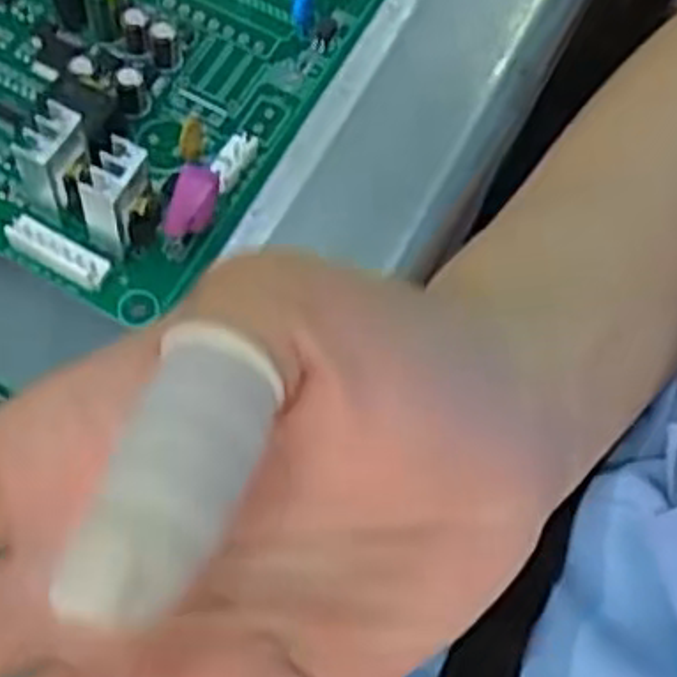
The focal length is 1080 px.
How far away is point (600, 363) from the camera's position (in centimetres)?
22.8

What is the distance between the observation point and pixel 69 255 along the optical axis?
0.26 meters

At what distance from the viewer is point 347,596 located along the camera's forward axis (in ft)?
0.61

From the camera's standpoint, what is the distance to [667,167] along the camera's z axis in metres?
0.27

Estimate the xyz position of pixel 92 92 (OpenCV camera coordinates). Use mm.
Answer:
(-64, -64, 275)

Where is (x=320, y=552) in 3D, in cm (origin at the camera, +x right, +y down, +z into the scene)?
(-0.3, 3.7, 18.8)

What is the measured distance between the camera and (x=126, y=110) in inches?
11.30

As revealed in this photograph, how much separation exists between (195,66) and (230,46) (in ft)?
0.04

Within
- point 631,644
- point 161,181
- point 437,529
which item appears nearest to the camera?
point 437,529

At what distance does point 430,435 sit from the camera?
17.8cm

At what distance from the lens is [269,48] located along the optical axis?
0.30 meters

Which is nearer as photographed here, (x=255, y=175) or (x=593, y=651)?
(x=255, y=175)

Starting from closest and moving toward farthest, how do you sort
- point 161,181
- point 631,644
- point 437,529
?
point 437,529, point 161,181, point 631,644

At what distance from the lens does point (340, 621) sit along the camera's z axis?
0.18 meters

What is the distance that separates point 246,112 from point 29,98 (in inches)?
2.38

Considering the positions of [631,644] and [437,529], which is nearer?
[437,529]

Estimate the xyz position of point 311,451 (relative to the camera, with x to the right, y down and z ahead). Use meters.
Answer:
(-0.004, 0.018, 0.175)

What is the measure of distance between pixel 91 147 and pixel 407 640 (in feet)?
0.47

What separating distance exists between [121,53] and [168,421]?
17.5 centimetres

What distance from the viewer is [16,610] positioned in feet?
0.57

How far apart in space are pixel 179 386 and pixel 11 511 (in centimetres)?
4.1

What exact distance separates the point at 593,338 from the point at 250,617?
9.0 centimetres
